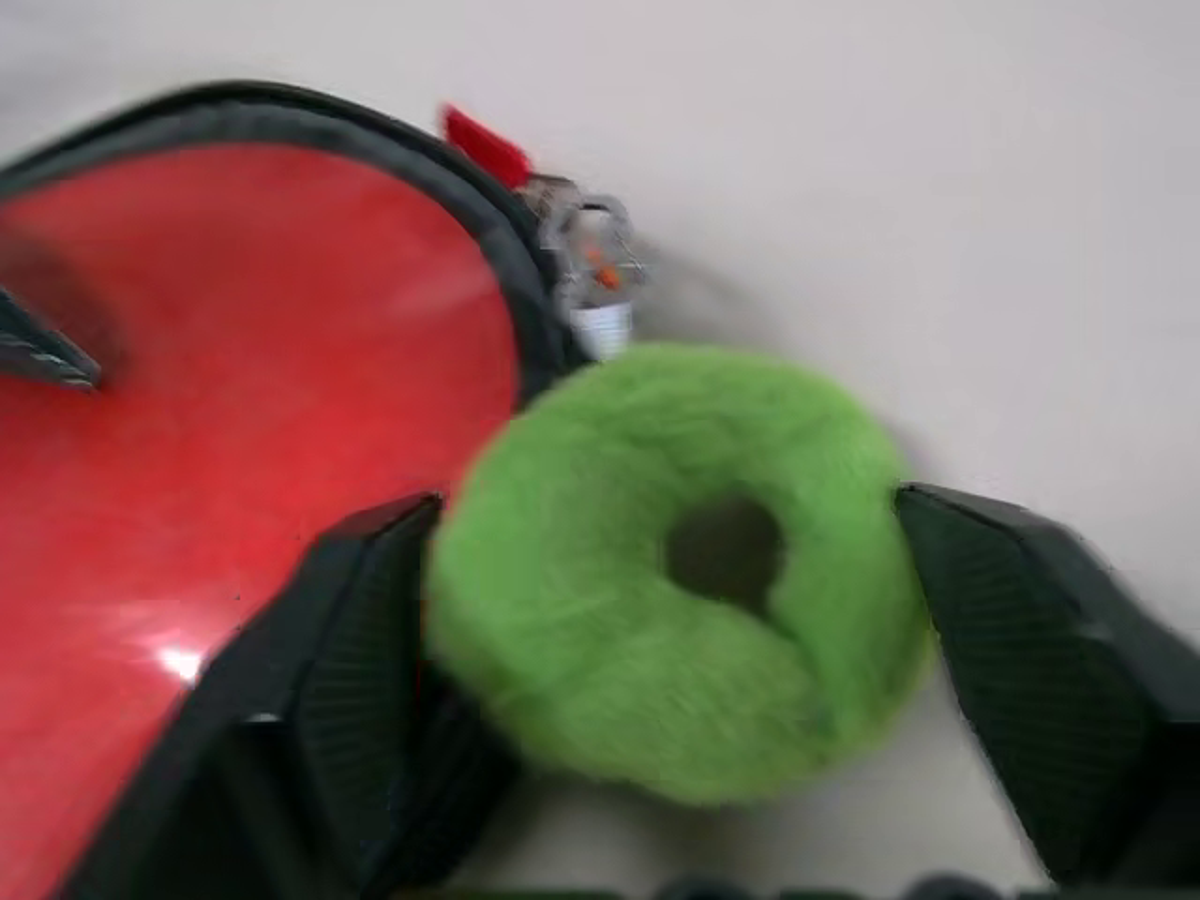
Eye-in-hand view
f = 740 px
how wide is the green plush toy, more than 83 millimeters? True or false?
Answer: False.
So how far away from us is the green plush toy in this picture?
Answer: Roughly 80 millimeters.
